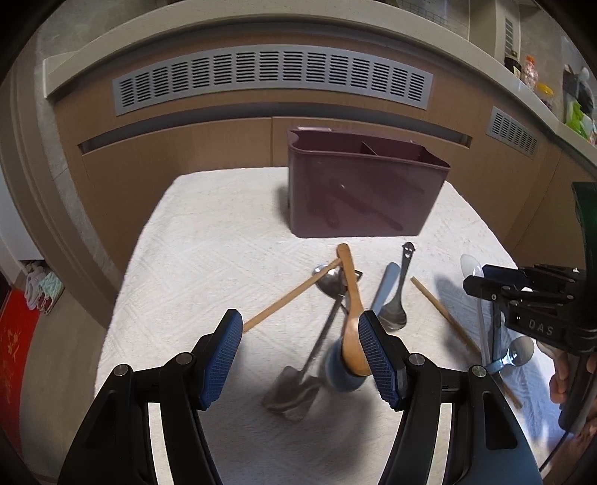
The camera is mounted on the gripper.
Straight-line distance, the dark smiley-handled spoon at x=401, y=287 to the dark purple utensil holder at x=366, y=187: 4.3 inches.
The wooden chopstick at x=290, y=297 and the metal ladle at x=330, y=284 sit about 1.6 inches from each other.
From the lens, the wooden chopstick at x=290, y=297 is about 8.1 inches away.
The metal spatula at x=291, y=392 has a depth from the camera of 5.7 inches.
